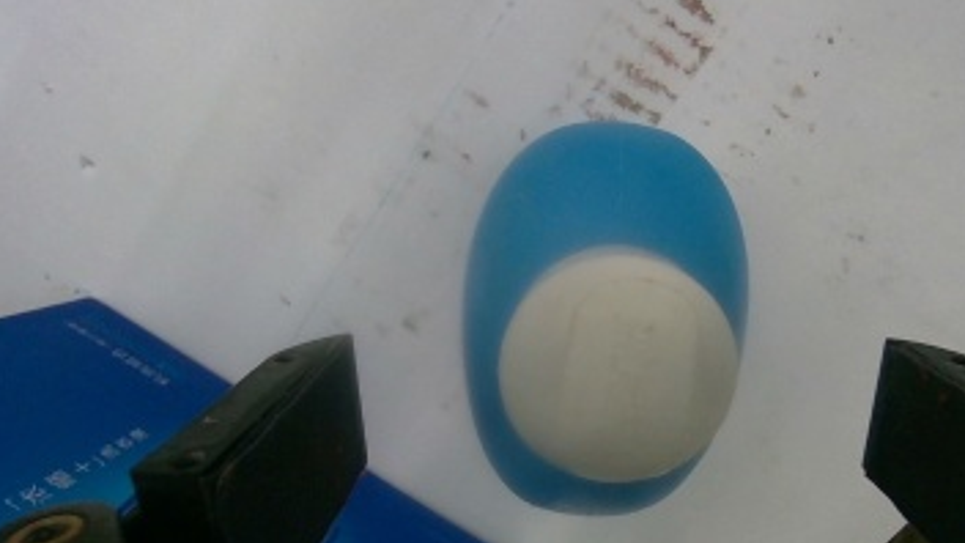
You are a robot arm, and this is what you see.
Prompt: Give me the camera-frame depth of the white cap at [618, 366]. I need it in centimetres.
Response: Roughly 7.3 cm.

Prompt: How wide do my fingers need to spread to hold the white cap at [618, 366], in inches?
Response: Roughly 1.3 in.

